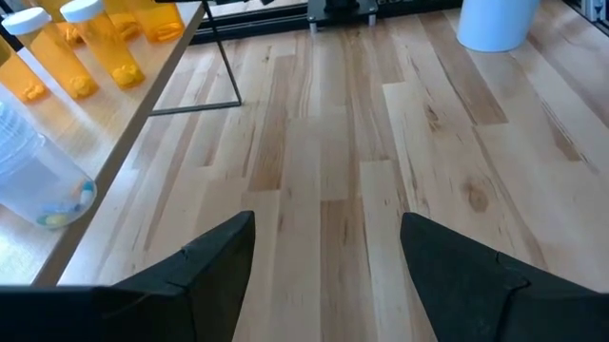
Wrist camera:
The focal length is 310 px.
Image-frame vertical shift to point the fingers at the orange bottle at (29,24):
Up.
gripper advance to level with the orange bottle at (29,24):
0.128m.
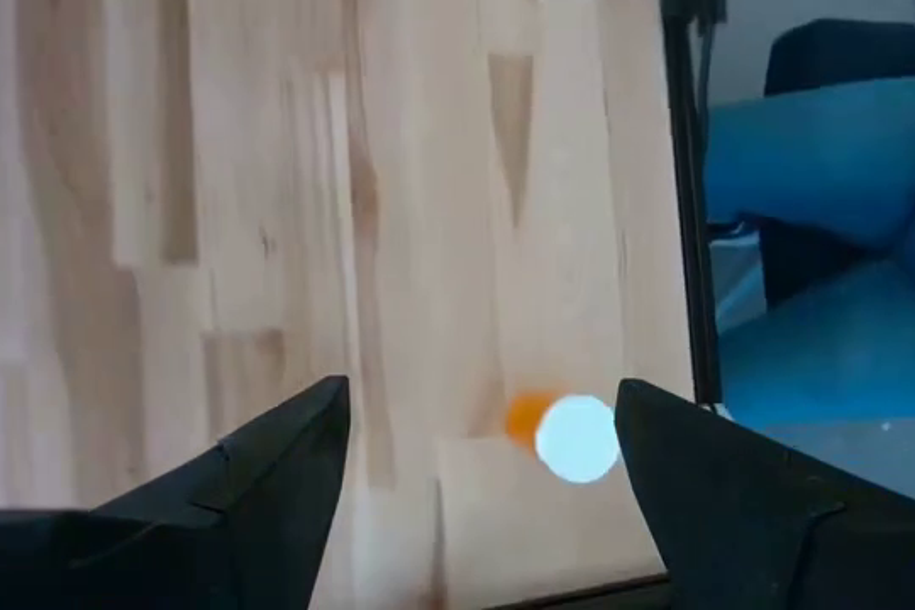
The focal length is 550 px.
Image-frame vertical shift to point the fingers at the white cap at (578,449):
Down.
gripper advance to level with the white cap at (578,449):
0.162m.
